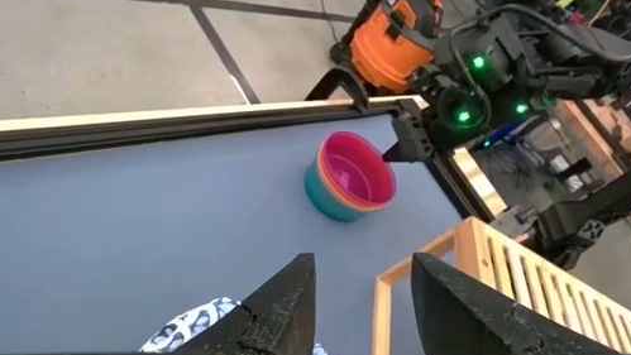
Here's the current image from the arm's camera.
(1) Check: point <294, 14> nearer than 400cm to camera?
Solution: yes
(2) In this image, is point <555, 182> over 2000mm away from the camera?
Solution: yes
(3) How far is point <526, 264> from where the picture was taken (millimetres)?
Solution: about 444mm
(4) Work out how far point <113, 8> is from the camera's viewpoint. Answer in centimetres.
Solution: about 187.3cm
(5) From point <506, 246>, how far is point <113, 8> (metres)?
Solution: about 1.989m
